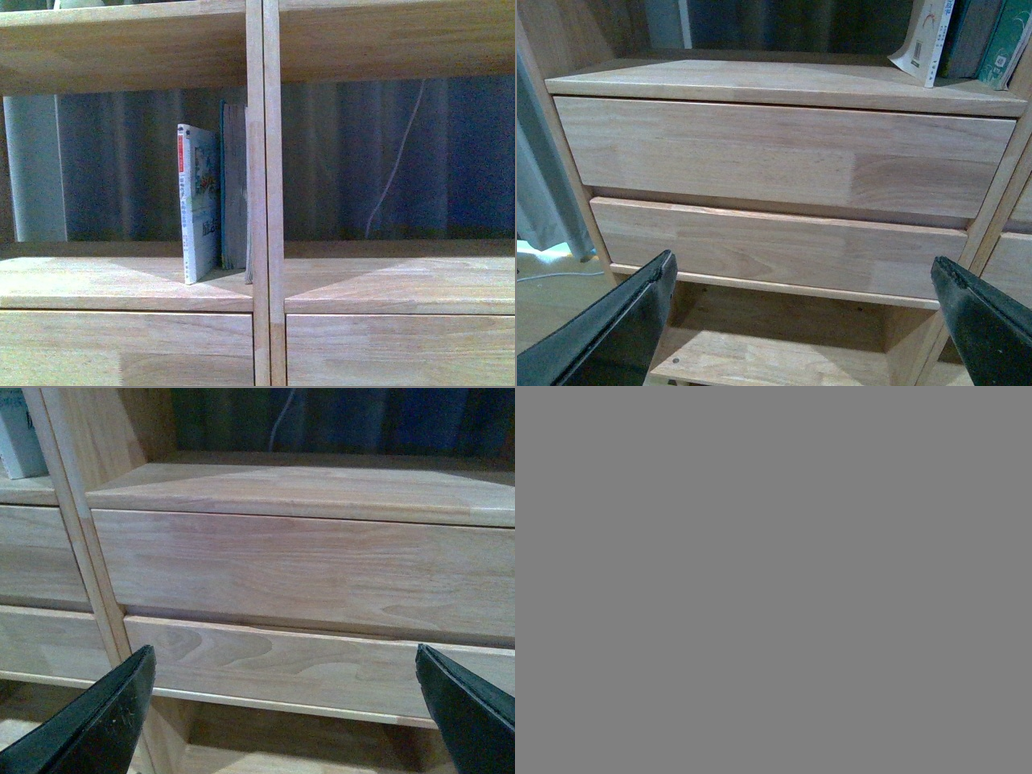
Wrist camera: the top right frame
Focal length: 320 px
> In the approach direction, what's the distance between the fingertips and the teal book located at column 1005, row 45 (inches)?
12.7 in along the approach axis.
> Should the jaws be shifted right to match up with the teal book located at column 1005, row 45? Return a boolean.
true
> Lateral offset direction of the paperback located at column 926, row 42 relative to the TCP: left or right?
The paperback located at column 926, row 42? right.
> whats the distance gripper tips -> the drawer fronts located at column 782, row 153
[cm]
About 30.6 cm straight-line.
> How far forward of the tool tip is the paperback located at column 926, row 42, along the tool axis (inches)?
Looks like 13.6 in.
